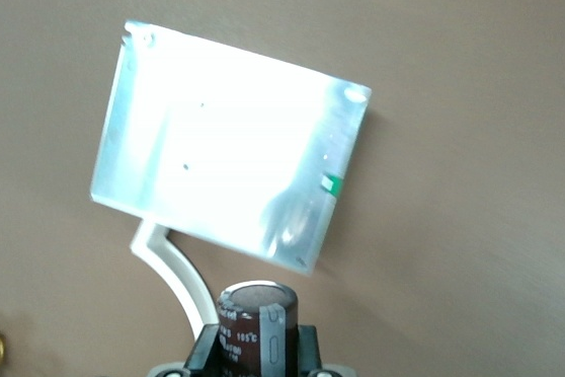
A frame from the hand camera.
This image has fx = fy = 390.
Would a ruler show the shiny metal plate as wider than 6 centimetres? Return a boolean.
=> true
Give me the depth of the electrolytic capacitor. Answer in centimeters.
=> 13.4 centimetres from the camera.
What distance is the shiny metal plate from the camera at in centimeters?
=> It's roughly 20.1 centimetres from the lens.
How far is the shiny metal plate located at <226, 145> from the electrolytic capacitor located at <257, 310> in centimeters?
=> approx 9.7 centimetres
